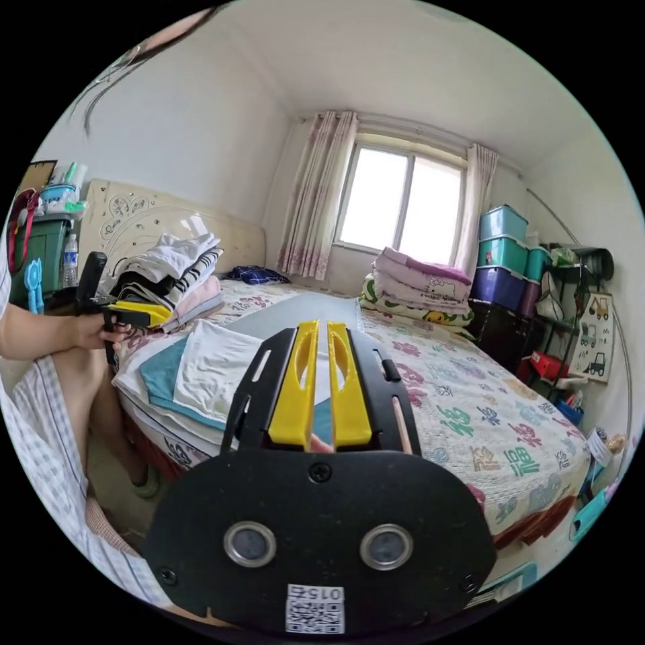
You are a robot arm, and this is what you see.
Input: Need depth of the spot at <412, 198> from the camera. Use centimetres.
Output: 231
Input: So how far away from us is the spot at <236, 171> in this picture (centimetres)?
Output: 168
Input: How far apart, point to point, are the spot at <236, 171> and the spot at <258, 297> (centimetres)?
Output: 175
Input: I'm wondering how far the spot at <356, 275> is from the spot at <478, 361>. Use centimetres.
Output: 185
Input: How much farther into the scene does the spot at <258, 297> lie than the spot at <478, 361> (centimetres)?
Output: 38
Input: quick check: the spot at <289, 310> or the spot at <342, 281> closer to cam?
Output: spot at <289, 310>
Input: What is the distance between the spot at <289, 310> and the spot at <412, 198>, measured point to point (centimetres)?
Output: 271
